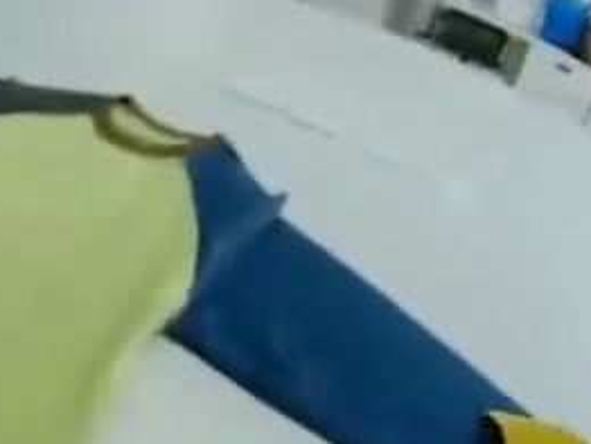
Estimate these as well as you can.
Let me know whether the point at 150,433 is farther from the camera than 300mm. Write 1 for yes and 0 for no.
0
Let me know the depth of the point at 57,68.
508mm
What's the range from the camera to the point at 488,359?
319mm
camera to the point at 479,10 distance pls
2078mm
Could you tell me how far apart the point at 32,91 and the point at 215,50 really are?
289mm
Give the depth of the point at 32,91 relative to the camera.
451mm
